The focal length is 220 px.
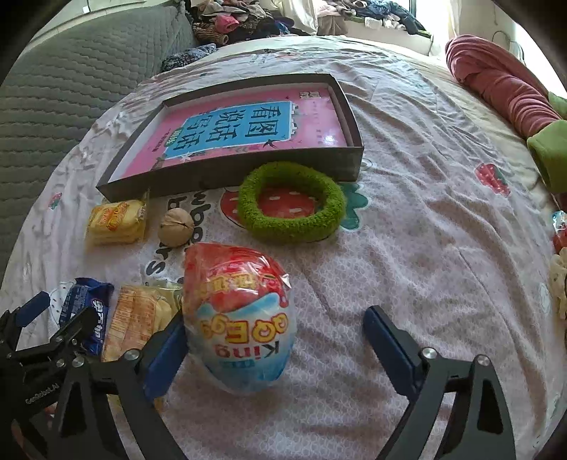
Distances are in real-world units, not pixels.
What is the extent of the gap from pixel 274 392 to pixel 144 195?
0.669 ft

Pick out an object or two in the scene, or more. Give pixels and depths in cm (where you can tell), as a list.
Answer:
- pink book (247, 127): 23.8 cm
- bed (408, 247): 13.5 cm
- shallow dark box (356, 155): 16.0 cm
- wrapped toy egg (244, 318): 7.9 cm
- green fuzzy ring (291, 202)

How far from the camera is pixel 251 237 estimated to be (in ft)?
0.52

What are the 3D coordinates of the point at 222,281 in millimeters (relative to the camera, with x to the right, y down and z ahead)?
(-24, 13, 85)

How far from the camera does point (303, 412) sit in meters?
0.09

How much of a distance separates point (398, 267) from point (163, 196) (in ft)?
0.75

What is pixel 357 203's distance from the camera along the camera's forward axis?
0.536ft

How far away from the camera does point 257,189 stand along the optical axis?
0.16 meters

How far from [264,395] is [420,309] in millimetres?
105

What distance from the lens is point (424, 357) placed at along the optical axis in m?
0.06

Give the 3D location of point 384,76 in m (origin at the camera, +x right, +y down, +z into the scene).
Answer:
(0.217, -0.360, 0.313)

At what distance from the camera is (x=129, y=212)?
0.562 feet

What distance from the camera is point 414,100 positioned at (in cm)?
25.5

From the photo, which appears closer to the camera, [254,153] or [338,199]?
[338,199]

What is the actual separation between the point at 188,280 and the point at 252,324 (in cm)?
3.7

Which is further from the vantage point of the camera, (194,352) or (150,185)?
(150,185)

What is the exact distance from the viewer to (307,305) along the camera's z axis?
0.404 feet

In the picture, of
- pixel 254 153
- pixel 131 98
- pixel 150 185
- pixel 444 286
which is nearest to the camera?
pixel 444 286
